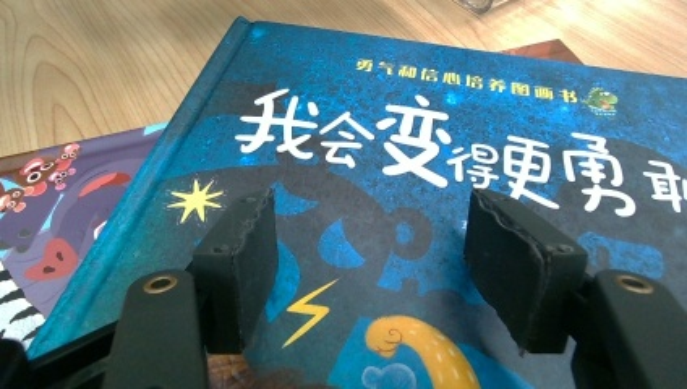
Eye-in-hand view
What depth would a depth sensor at the camera report for the blue cover seen at (x=405, y=138) in inches? Roughly is fine. Digits only.
5
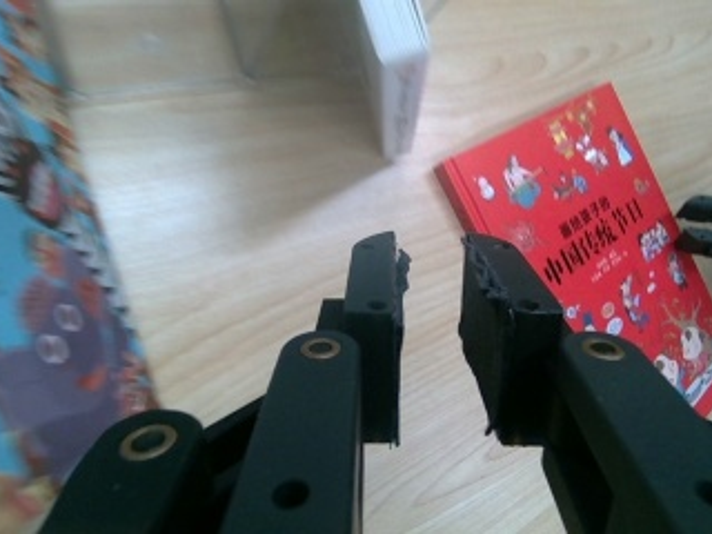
What depth would a depth sensor at the camera report for point (x=637, y=34) in inches? Roughly is fine. Digits only.
15
